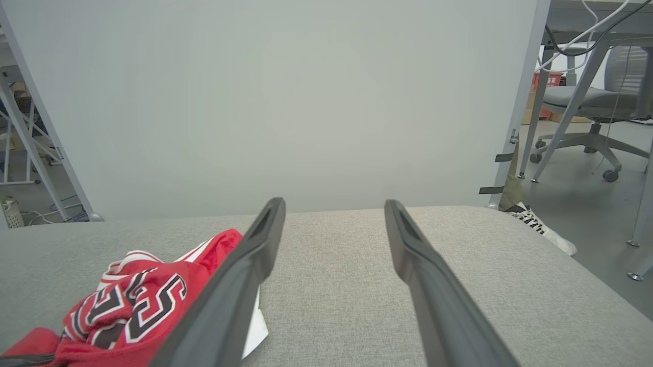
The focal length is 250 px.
Operator: What's the camera depth reading for pixel (x=157, y=297)? Roughly is fine.
Robot: ~0.19m.
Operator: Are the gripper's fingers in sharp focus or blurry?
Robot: The gripper's fingers look blurry.
Operator: Give the depth of the garment @ (x=128, y=300) relative to the camera. Roughly is fine.
Robot: ~0.18m.
Operator: Give the 3D distance separating pixel (x=294, y=181) and the garment @ (x=128, y=300). Roughly is fine.
Robot: ~0.50m.
Operator: What distance is pixel (x=159, y=61) from the camera at? Roughly is fine.
Robot: ~0.56m.
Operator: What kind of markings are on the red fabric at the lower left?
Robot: White and black lettering or numbers
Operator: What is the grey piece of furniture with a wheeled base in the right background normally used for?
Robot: Sitting on
